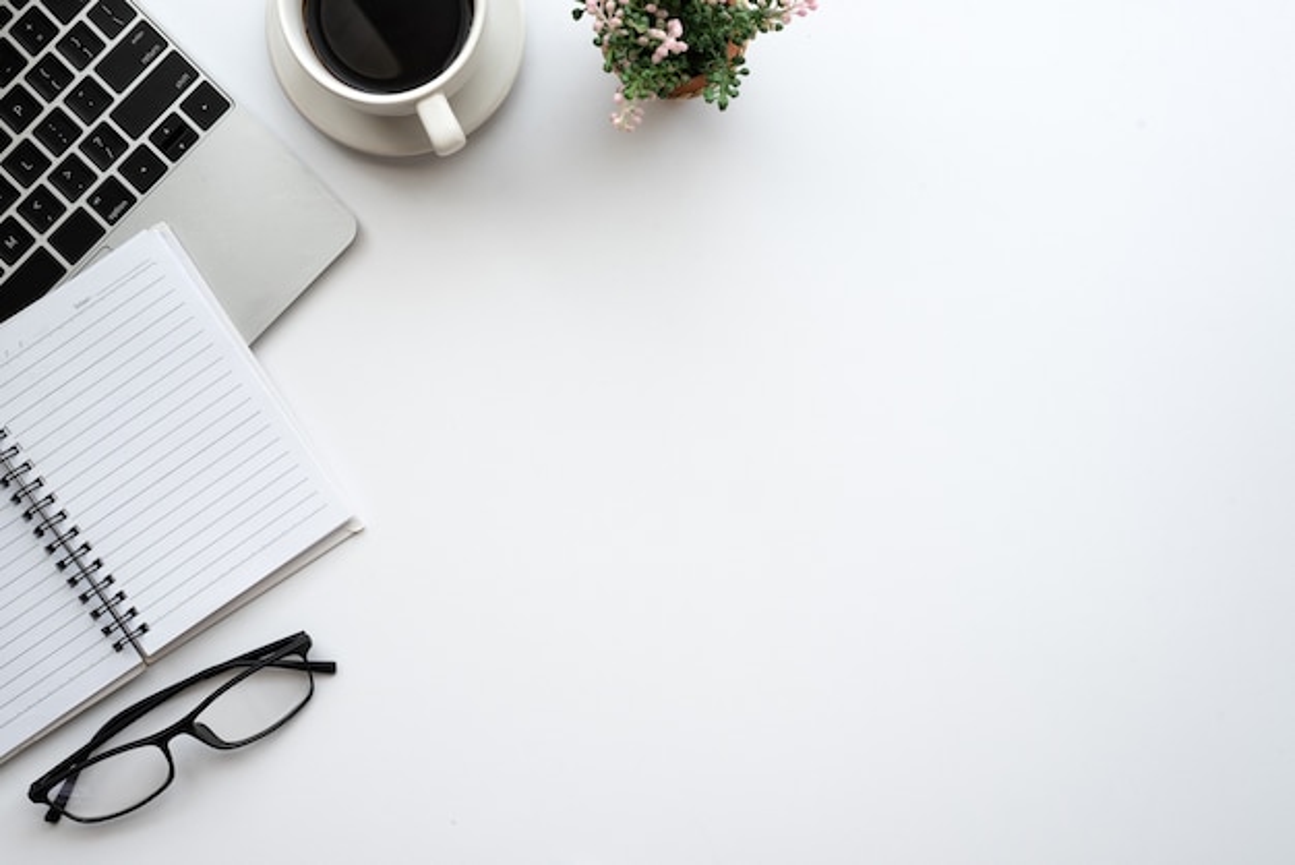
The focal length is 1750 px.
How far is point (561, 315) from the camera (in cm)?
75.7
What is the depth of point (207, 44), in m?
0.743
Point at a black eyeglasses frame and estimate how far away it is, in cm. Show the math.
Position in the image: (181, 727)
Edge pixels: (36, 801), (309, 648)
Size in pixels = sqrt((309 - 36)^2 + (801 - 648)^2) = 313 px
Physical size ≈ 13.2 cm
Distance from the camera = focal length * physical size / size in pixels = 1750 * 13.2 / 313 = 73.8 cm
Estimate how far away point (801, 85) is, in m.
0.764
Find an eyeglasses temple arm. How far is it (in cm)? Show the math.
Position in the image: (160, 700)
Edge pixels: (32, 785), (309, 638)
Size in pixels = sqrt((309 - 32)^2 + (785 - 638)^2) = 314 px
Physical size ≈ 13.3 cm
Distance from the camera = focal length * physical size / size in pixels = 1750 * 13.3 / 314 = 74.1 cm
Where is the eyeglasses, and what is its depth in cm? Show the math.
Position in the image: (209, 721)
Edge pixels: (40, 803), (334, 663)
Size in pixels = sqrt((334 - 40)^2 + (803 - 663)^2) = 326 px
Physical size ≈ 13.9 cm
Distance from the camera = focal length * physical size / size in pixels = 1750 * 13.9 / 326 = 74.6 cm
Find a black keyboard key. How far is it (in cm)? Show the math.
Position in the image: (154, 94)
Edge pixels: (123, 127), (187, 61)
Size in pixels = sqrt((187 - 123)^2 + (127 - 61)^2) = 92 px
Physical size ≈ 3.8 cm
Distance from the camera = focal length * physical size / size in pixels = 1750 * 3.8 / 92 = 72.3 cm
